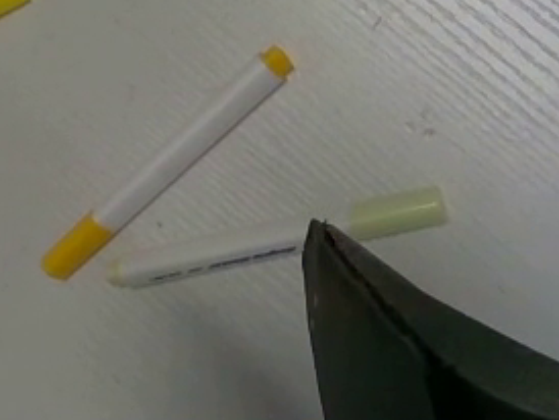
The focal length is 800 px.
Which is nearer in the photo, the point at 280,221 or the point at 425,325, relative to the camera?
the point at 425,325

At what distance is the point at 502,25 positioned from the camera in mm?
265

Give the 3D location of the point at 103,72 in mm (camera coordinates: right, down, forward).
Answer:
(-67, -53, 297)

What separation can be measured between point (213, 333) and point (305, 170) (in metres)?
0.069

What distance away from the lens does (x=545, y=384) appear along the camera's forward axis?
0.083m

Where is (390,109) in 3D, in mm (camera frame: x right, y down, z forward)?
(37, -34, 275)

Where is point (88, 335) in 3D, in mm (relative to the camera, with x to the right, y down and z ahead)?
(-74, 49, 307)

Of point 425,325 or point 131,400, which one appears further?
point 131,400

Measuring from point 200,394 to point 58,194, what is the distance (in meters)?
0.093

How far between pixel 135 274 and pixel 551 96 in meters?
0.156

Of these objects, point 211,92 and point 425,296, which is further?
point 211,92

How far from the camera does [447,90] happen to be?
270mm

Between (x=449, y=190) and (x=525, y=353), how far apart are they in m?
0.183

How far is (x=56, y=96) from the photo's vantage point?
30.3 centimetres

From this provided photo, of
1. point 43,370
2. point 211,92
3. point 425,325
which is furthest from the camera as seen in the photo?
point 43,370

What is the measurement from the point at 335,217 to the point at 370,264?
0.156 metres

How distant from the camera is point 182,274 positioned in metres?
0.295

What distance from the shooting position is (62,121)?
11.92 inches

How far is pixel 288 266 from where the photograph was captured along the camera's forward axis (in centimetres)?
28.7

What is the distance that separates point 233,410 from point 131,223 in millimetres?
78

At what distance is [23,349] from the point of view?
31.4 cm

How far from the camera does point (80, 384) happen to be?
12.17 inches

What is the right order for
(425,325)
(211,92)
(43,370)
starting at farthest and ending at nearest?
(43,370) → (211,92) → (425,325)
